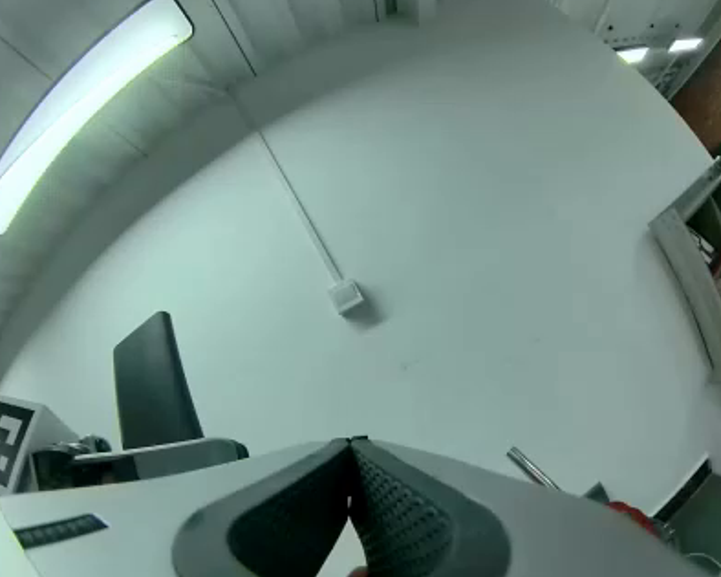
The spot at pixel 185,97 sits 1104 mm from the camera.
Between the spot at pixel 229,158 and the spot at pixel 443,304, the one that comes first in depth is the spot at pixel 443,304.
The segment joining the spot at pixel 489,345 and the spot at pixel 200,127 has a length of 1637 mm.
